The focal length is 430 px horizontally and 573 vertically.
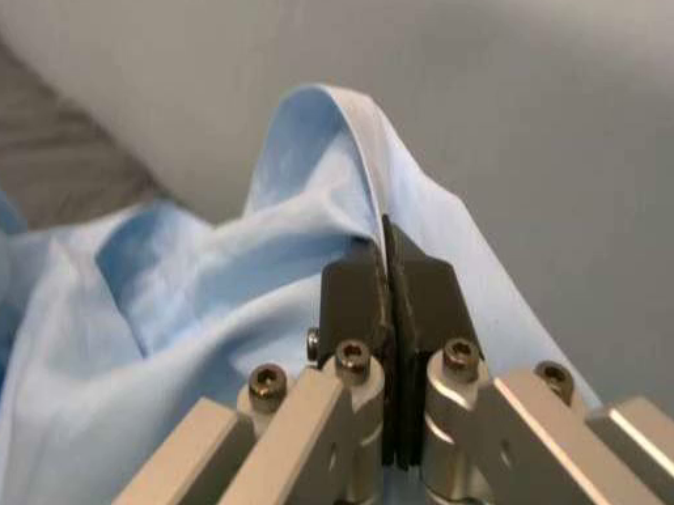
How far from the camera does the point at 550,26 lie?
0.35m

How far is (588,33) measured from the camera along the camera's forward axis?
0.34m

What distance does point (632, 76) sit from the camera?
0.33 m

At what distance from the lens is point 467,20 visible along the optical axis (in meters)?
0.38

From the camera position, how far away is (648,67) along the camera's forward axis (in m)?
0.33

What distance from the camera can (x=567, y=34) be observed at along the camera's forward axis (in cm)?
34.8
